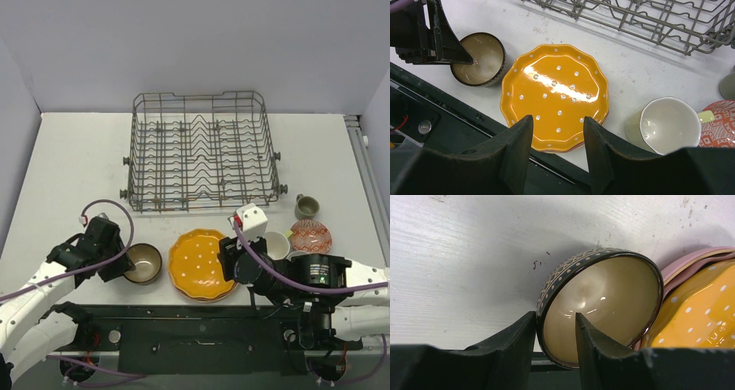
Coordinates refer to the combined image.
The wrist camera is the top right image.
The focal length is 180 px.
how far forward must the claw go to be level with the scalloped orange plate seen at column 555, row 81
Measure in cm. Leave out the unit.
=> 15.5
